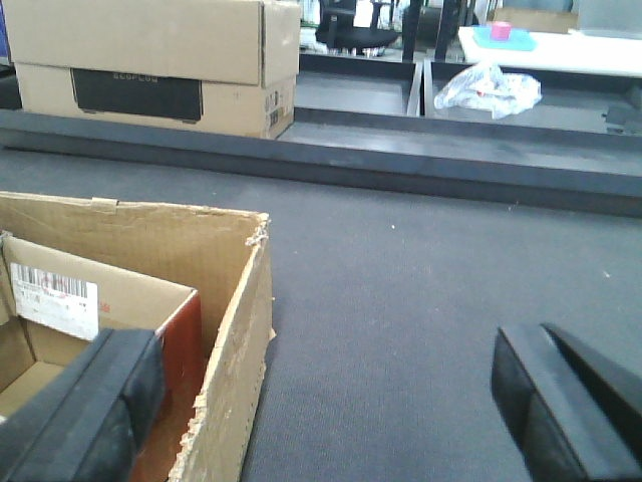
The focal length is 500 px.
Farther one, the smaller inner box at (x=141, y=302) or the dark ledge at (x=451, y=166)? The dark ledge
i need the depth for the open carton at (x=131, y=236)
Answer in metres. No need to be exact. 0.44 metres
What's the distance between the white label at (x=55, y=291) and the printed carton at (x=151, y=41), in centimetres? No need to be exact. 53 centimetres
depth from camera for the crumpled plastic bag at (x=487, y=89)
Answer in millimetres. 1408 millimetres
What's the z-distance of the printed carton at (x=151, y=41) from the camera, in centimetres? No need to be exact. 81 centimetres
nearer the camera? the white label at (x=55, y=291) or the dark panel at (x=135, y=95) The white label
